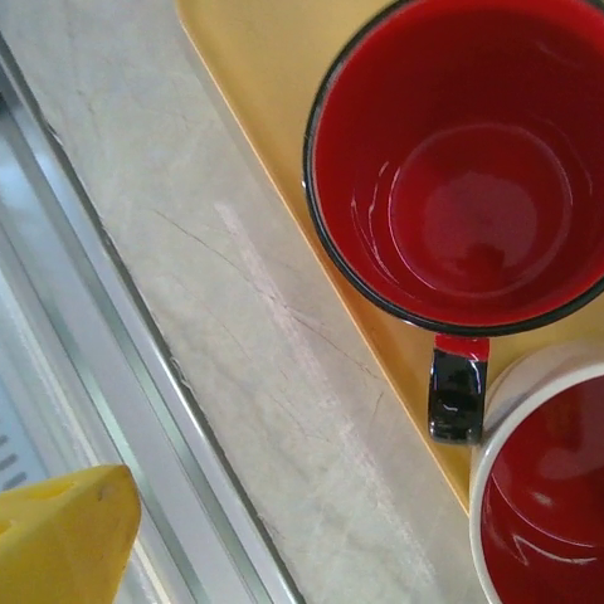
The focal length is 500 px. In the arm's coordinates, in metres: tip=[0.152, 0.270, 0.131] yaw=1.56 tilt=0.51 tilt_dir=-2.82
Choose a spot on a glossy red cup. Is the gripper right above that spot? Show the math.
Glossy red cup: at (487, 164)
Going straight down, the gripper lands at: (424, 395)
Error right in the image ~ 0.027 m
Error up in the image ~ 0.092 m
Image right, in the arm's axes = (cos(yaw), sin(yaw)) = (cos(1.56), sin(1.56)) = (0.011, 1.000)
Image up, in the arm's axes = (-sin(yaw), cos(yaw)) = (-1.000, 0.011)
Move = error right * image right + error up * image up = 0.027 * (0.011, 1.000) + 0.092 * (-1.000, 0.011) = (-0.092, 0.028) m
New position = tip + move = (0.152, 0.270) + (-0.092, 0.028) = (0.060, 0.298) m
Length of the move = sqrt((-0.092)**2 + 0.028**2) = 0.096 m
Lined up (within 0.02 m)? 0.096 >= 0.02, so no
